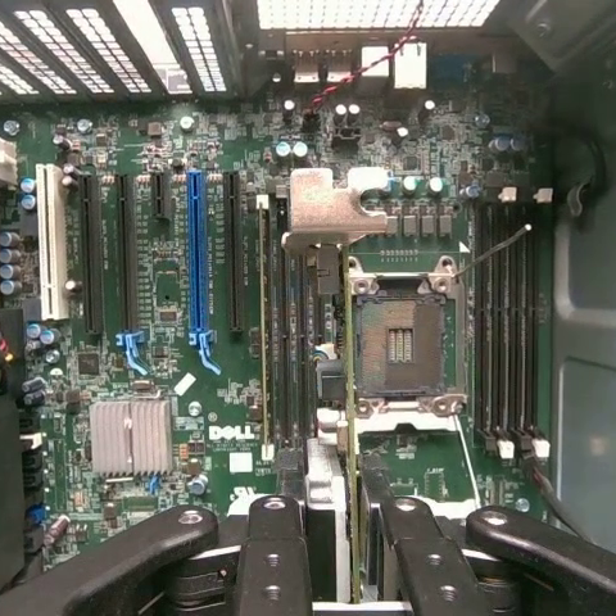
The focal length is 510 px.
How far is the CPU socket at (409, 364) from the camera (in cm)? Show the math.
True span ~ 8.8 cm
Edges: (407, 272), (411, 425)
Span in pixels = sqrt((411 - 407)**2 + (425 - 272)**2) = 153 px
Depth = focal length * true span / span in pixels = 510 * 8.8 / 153 = 29.3 cm
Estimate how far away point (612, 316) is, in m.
0.249
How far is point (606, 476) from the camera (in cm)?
25.3
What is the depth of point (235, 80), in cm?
26.4
